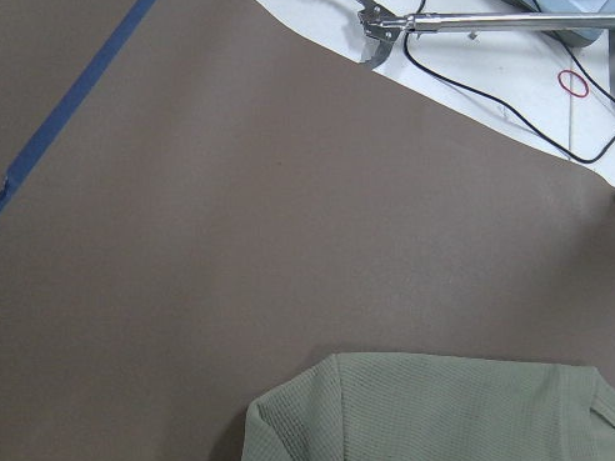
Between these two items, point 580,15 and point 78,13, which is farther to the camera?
point 580,15

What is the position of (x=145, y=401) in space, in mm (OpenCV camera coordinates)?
(-72, 77, 255)

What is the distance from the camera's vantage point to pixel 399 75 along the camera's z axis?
60.7 centimetres

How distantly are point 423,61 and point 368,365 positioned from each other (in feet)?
1.398

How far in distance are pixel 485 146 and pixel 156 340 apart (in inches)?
10.82

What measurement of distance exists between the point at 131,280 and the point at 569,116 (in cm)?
56.6

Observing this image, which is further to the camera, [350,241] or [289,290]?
[350,241]

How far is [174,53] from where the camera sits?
14.57 inches

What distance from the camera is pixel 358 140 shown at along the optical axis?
386 mm

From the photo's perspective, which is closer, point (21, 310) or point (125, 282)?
point (21, 310)

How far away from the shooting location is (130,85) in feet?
1.131

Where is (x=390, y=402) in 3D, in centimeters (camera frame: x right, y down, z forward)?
(4.3, 8.8, 29.5)

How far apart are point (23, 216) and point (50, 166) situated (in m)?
0.033

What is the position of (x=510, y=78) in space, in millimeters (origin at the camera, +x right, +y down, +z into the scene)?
(229, -172, 672)

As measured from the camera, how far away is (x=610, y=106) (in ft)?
2.330

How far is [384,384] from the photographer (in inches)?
11.71

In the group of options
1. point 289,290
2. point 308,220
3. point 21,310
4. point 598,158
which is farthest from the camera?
point 598,158

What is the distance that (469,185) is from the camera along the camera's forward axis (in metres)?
0.398

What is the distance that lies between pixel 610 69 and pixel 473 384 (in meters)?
0.600

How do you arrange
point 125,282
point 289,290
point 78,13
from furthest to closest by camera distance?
point 78,13, point 289,290, point 125,282

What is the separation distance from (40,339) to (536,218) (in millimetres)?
319

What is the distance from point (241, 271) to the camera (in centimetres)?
30.6

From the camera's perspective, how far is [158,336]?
27.2 centimetres
